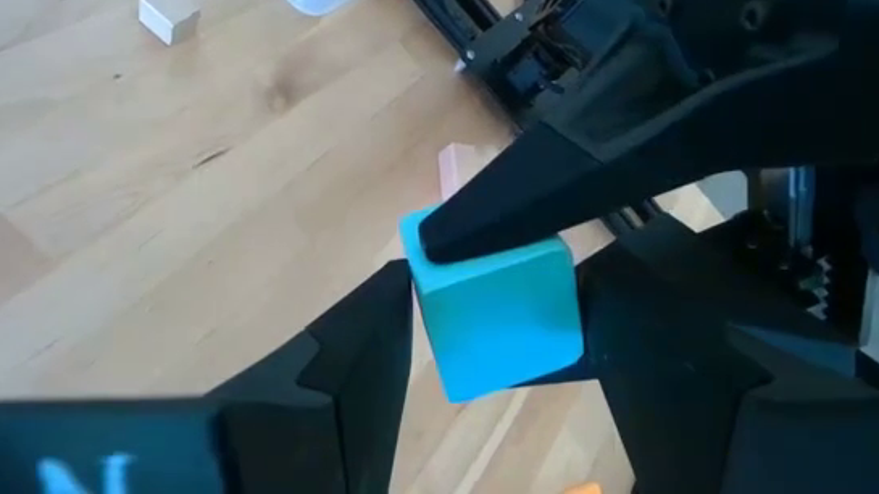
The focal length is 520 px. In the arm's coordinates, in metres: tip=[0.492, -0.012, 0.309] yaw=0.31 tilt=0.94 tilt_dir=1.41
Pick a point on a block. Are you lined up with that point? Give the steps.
Block: at (495, 315)
Where the gripper would land if lowered straight down: (498, 291)
Gap right in the picture ≈ -0.003 m
Gap up in the picture ≈ -0.005 m
Picture right, in the arm's axes = (cos(yaw), sin(yaw)) = (cos(0.31), sin(0.31)) = (0.952, 0.305)
Picture up, in the arm's axes = (-sin(yaw), cos(yaw)) = (-0.305, 0.952)
Move = gap right * picture right + gap up * picture up = -0.003 * (0.952, 0.305) + (-0.005) * (-0.305, 0.952) = (-0.001, -0.006) m
Target = tip + move = (0.492, -0.012) + (-0.001, -0.006) = (0.491, -0.018) m
Length of the move = sqrt((-0.001)^2 + (-0.006)^2) = 0.006 m
Lined up (within 0.02 m)? 0.006 < 0.02, so yes
